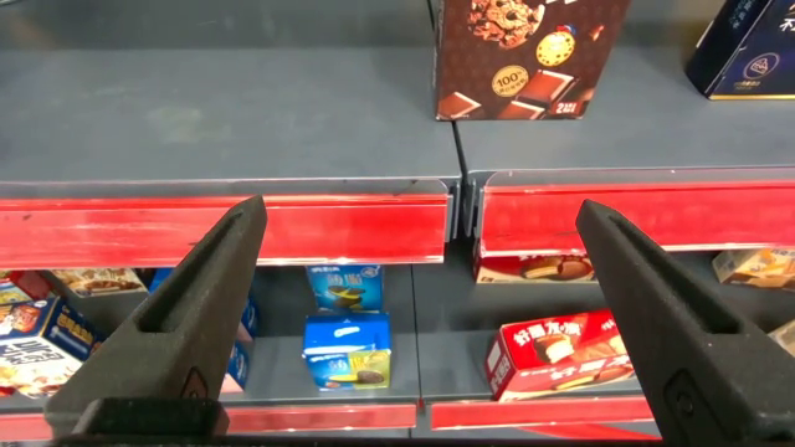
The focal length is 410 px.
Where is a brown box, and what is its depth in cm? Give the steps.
Location: (523, 49)
Opposite edges: (436, 60), (606, 60)
Apparent size = 606 - 436 = 170 px
Physical size ~ 9.1 cm
Depth = focal length * physical size / apparent size = 410 * 9.1 / 170 = 21.9 cm
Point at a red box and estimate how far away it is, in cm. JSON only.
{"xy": [555, 354], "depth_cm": 47.8}
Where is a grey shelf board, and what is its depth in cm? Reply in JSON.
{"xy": [214, 94], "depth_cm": 26.4}
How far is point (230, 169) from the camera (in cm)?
22.1
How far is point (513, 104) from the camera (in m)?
0.236
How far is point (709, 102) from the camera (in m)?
0.258
